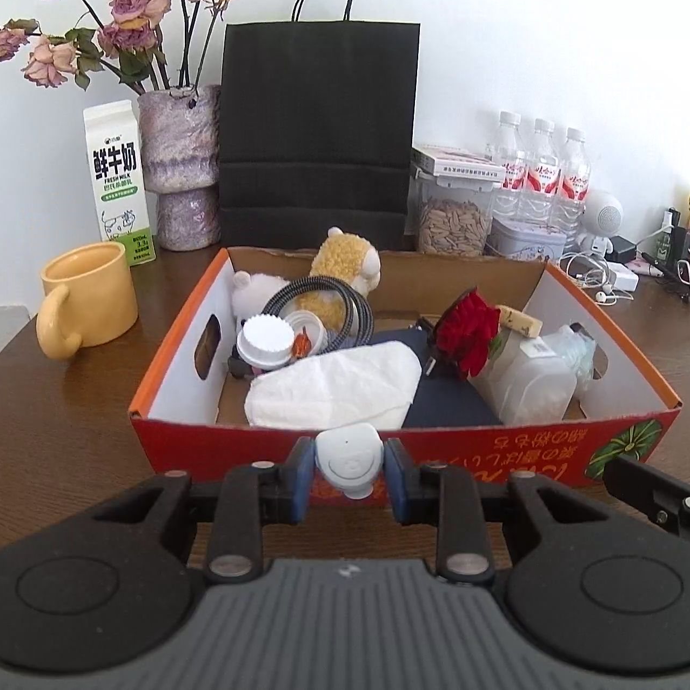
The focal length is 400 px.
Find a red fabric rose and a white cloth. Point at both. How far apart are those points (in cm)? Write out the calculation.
Red fabric rose: pixel (468, 327), depth ≈ 24.6 cm
White cloth: pixel (363, 383), depth ≈ 25.2 cm
Difference in the image plane ≈ 7.4 cm
Depth difference = 25.2 − 24.6 = 0.6 cm
Distance = √(difference in the image plane² + depth difference²) = √(7.4² + 0.6²) = 7.4 cm
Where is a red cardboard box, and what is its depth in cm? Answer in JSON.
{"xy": [186, 408], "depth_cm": 23.0}
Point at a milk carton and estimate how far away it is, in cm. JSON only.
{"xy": [111, 125], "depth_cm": 39.2}
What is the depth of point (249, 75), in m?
0.42
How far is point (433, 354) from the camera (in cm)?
27.0
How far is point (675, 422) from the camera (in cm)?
28.4
